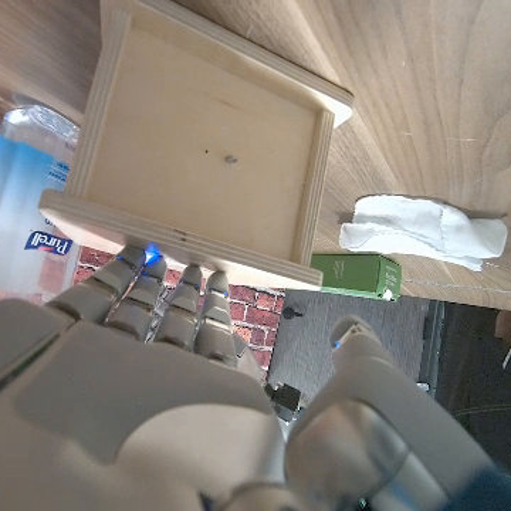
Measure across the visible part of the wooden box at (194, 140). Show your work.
Actual size ≈ 12.2 cm
Edge pixels: (85, 112), (324, 174)
Apparent size = sqrt((324 - 85)^2 + (174 - 112)^2) = 247 px
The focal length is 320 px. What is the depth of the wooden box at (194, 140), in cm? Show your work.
Distance from the camera = focal length * actual size / apparent size = 320 * 12.2 / 247 = 15.8 cm
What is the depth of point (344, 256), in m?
0.559
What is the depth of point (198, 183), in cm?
15.3
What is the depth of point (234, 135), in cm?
16.1
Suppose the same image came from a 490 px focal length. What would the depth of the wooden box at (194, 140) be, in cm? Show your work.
Distance from the camera = focal length * actual size / apparent size = 490 * 12.2 / 247 = 24.2 cm
